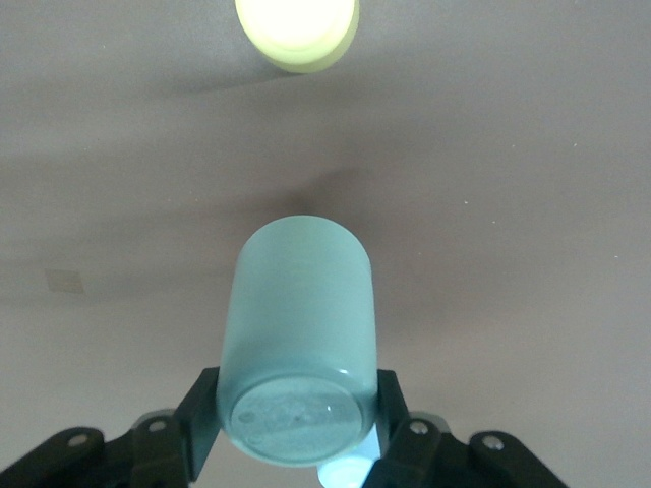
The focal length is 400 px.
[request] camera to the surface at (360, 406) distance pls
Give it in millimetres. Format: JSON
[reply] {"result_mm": 132}
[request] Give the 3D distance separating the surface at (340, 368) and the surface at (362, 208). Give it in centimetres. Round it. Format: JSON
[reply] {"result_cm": 21}
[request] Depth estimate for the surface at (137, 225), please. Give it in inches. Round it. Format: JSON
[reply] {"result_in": 13}
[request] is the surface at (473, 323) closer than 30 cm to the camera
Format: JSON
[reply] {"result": false}
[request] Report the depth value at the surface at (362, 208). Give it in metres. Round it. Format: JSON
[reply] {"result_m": 0.32}
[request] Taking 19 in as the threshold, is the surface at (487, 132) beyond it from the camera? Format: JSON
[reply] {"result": false}
